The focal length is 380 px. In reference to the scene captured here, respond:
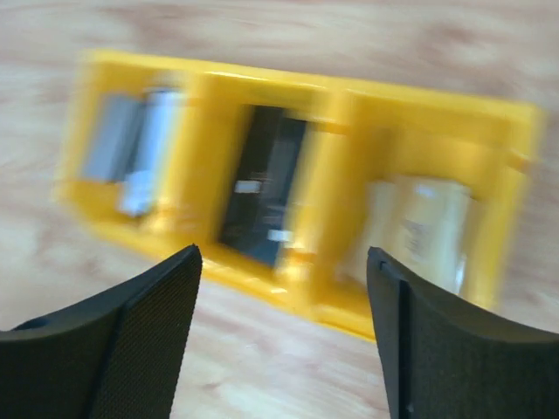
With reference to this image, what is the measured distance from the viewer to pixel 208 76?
302 mm

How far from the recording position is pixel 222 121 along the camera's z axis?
0.330 meters

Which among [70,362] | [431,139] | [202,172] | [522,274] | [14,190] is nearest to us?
[70,362]

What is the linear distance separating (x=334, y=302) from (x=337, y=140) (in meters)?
0.124

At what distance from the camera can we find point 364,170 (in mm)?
297

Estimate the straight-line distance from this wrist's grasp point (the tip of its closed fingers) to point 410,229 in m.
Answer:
0.178

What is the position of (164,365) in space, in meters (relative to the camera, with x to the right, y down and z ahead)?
(-0.033, 0.045, 0.111)

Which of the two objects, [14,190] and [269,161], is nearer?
[269,161]

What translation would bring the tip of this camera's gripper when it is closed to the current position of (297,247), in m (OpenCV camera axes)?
(0.011, 0.008, 0.115)

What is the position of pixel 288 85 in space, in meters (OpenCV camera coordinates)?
(0.007, -0.091, 0.275)

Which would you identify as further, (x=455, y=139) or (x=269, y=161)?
(x=269, y=161)

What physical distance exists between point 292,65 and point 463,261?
23.5 centimetres

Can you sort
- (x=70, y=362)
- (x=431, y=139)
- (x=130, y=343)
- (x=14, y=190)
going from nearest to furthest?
(x=70, y=362)
(x=130, y=343)
(x=431, y=139)
(x=14, y=190)

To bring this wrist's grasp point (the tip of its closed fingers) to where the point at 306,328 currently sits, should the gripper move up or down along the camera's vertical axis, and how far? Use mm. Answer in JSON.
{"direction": "down", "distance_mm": 89}

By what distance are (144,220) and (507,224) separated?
1.022ft

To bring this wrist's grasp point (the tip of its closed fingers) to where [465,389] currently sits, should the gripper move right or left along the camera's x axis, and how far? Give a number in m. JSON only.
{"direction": "right", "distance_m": 0.029}

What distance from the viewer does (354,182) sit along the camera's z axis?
0.287 metres

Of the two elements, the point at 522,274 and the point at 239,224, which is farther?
the point at 239,224

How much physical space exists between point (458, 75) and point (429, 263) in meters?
0.154

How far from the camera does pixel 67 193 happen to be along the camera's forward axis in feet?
1.157

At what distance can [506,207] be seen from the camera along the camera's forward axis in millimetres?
226

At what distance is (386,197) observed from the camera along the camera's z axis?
30.7 centimetres

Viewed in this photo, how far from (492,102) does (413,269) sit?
135 mm

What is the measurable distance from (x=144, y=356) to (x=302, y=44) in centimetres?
33.1

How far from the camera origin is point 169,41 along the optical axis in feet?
1.413

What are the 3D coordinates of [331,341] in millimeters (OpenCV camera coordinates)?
(46, 116, 328)

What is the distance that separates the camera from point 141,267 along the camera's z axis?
42.7 cm
